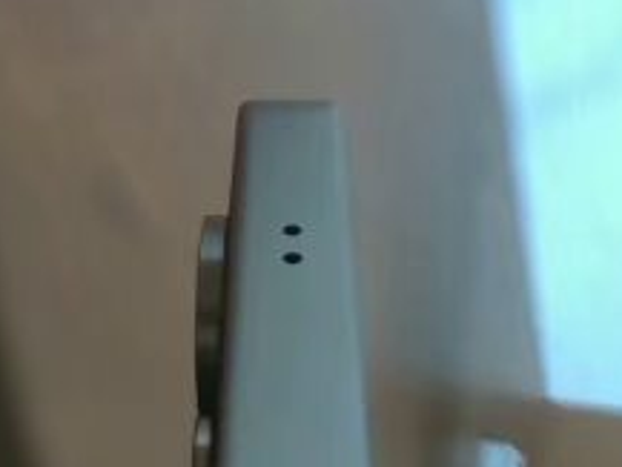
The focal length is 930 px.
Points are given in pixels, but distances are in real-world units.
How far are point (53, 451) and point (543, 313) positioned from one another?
0.85 meters

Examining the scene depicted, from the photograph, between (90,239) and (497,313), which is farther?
(497,313)

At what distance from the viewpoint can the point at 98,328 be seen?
0.22 m

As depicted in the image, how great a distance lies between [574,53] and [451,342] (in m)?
0.22

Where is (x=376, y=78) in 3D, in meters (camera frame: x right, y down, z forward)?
(0.028, -0.066, 0.404)

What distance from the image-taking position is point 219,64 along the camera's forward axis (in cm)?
26.9

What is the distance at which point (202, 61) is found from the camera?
259mm

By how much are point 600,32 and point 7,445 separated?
527 mm

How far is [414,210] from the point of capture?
48.5 cm

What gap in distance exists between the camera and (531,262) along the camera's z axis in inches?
35.99

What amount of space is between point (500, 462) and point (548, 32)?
334 millimetres

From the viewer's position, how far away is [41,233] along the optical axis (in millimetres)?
199

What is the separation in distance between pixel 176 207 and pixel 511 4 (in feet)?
1.41

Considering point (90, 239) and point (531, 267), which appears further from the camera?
point (531, 267)

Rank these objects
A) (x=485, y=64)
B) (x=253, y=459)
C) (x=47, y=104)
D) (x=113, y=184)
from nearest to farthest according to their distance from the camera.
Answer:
(x=253, y=459)
(x=47, y=104)
(x=113, y=184)
(x=485, y=64)

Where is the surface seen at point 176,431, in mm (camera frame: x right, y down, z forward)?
(-39, 57, 265)

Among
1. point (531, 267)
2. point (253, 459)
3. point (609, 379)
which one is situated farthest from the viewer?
point (609, 379)

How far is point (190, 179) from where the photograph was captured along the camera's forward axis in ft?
0.85

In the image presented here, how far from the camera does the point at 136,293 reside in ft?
0.78

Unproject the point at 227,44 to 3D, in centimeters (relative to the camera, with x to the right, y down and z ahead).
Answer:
(-2.4, -5.4, 27.2)

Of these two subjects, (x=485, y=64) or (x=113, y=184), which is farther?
(x=485, y=64)

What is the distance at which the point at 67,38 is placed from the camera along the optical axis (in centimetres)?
20.2

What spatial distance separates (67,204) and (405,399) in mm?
341
